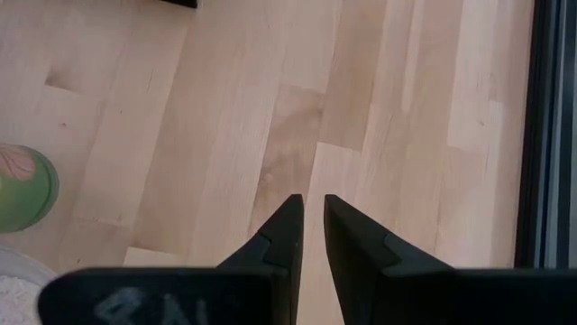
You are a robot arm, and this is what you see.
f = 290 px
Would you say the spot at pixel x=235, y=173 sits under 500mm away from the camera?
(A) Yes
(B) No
(A)
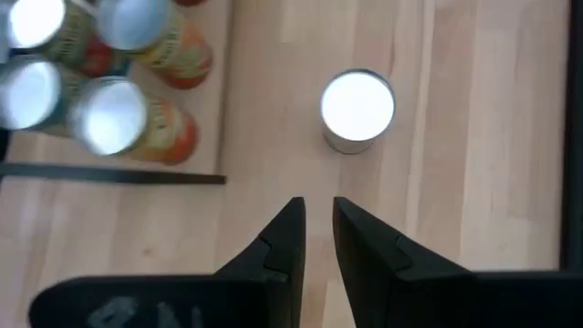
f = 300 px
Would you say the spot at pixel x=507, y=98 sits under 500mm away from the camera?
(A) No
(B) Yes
(B)
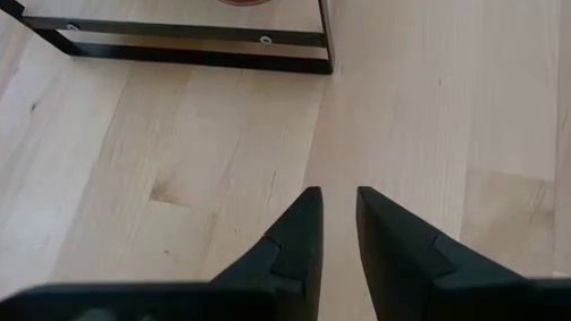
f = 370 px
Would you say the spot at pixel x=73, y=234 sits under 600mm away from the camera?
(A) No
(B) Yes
(B)
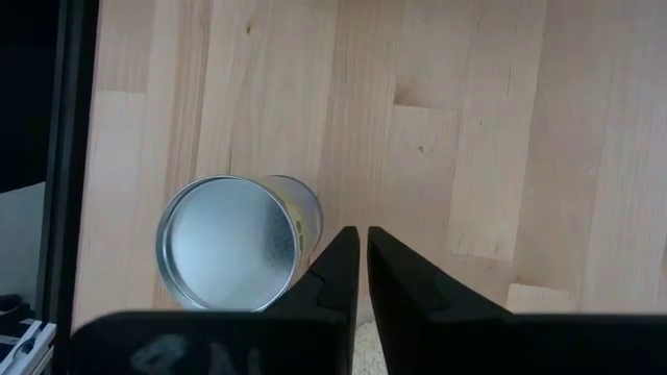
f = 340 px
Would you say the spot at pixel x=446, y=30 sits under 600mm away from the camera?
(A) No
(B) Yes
(B)
